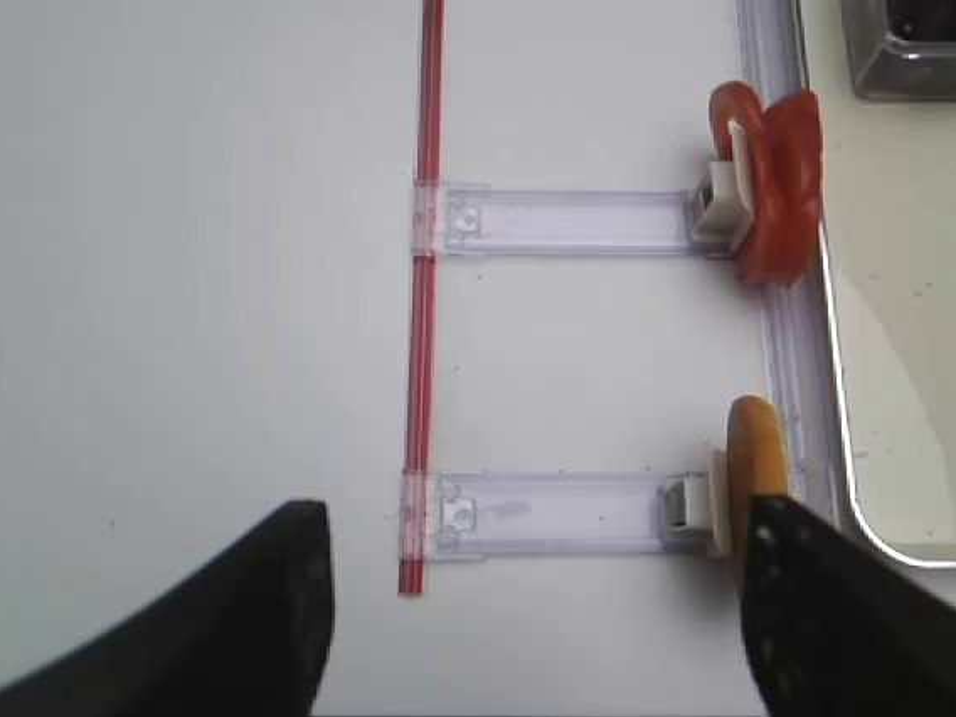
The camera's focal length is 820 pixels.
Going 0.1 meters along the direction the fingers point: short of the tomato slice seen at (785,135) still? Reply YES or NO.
YES
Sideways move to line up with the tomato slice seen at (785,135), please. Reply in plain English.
The TCP must translate sideways to align with the tomato slice seen at (785,135), by 0.107 meters to the right.
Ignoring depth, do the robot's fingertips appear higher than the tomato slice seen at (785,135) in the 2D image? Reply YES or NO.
NO.
